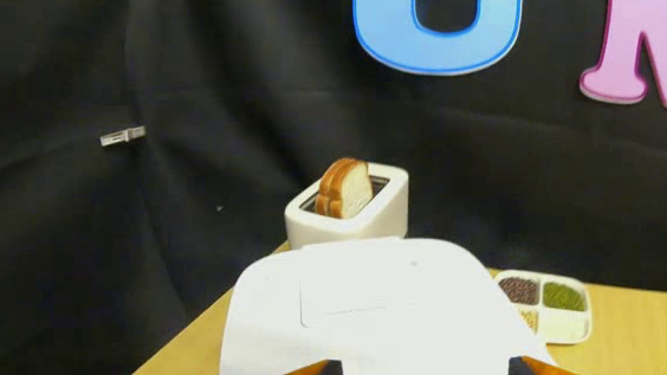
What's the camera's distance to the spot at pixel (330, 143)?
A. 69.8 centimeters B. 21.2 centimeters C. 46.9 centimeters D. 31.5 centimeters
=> A
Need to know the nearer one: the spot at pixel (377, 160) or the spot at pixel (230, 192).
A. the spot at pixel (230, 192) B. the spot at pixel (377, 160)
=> B
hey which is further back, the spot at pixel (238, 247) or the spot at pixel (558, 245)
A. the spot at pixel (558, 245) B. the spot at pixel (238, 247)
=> B
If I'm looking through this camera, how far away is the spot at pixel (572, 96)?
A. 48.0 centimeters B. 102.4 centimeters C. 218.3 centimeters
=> A
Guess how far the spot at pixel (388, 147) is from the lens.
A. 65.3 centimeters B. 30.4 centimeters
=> A
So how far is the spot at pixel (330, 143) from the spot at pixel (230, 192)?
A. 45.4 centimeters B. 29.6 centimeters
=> B
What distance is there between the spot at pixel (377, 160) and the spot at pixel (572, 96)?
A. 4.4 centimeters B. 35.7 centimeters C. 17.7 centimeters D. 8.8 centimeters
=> B
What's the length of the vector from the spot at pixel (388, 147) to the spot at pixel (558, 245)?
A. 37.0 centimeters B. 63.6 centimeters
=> A
